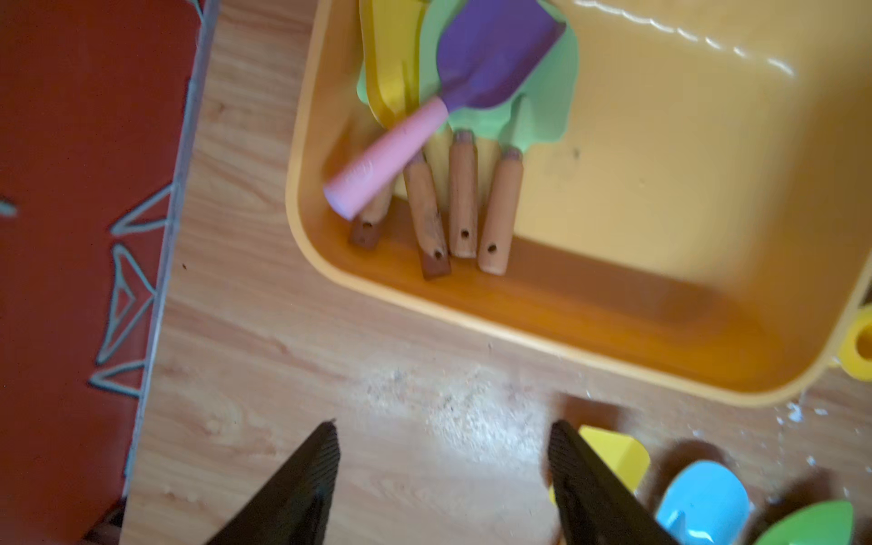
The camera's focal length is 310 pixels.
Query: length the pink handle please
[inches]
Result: 4.1 in
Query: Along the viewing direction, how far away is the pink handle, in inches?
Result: 7.9 in
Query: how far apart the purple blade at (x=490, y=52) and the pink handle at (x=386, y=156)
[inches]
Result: 4.2 in
